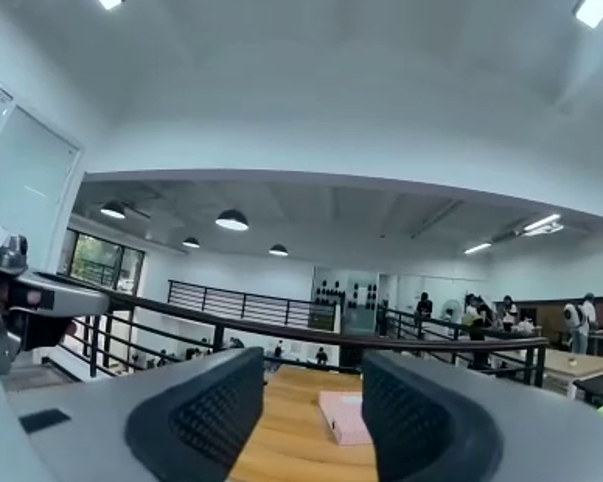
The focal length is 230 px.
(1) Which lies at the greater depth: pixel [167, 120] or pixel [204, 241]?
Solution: pixel [204, 241]
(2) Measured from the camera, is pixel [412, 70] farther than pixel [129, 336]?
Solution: no
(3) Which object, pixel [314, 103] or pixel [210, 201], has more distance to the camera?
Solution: pixel [210, 201]
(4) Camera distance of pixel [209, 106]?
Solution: 2.09 metres
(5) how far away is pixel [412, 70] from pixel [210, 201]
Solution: 5.64 metres
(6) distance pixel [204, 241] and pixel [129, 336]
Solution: 3.90 metres
